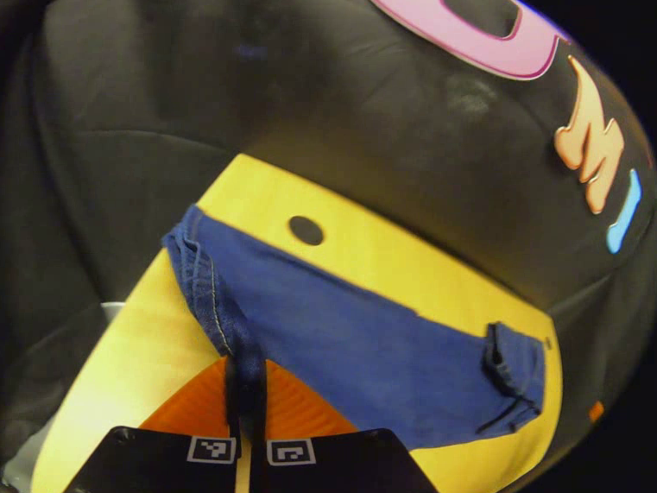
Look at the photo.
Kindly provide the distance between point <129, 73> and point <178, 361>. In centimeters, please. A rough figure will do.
38

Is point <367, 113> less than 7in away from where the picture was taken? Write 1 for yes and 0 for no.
0

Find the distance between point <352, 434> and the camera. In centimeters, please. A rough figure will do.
7

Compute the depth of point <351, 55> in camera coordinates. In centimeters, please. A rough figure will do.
24

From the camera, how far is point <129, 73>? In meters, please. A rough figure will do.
0.22

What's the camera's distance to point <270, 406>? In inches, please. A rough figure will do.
3

